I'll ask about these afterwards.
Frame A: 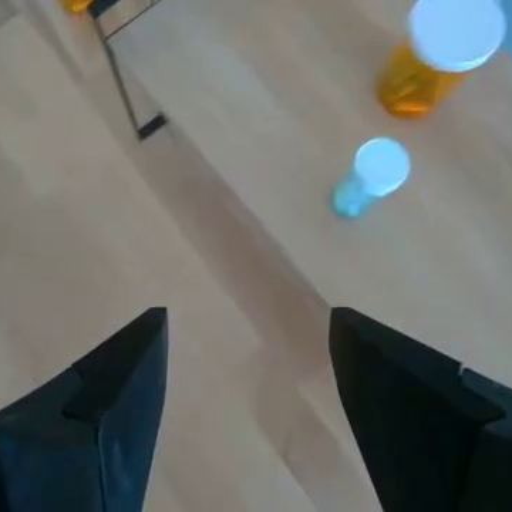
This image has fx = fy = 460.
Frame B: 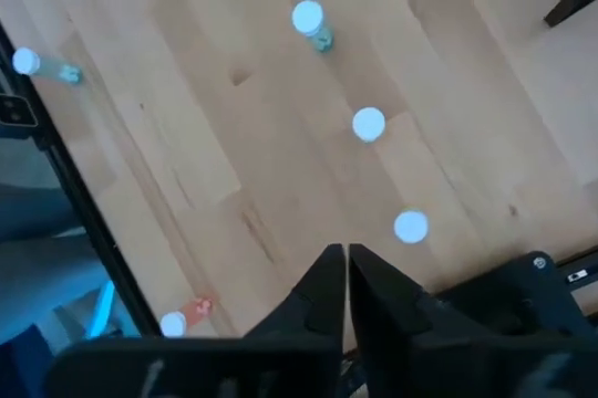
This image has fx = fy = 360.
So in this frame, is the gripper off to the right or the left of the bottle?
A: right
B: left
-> A
